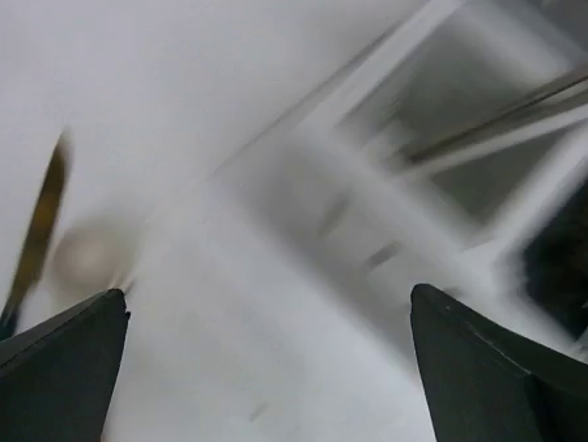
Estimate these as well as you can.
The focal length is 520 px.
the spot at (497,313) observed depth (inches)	9
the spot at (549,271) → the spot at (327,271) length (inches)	6
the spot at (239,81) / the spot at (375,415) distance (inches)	10
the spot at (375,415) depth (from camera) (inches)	13
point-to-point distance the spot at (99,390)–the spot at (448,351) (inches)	3
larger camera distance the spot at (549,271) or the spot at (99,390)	spot at (549,271)
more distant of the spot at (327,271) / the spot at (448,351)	spot at (327,271)
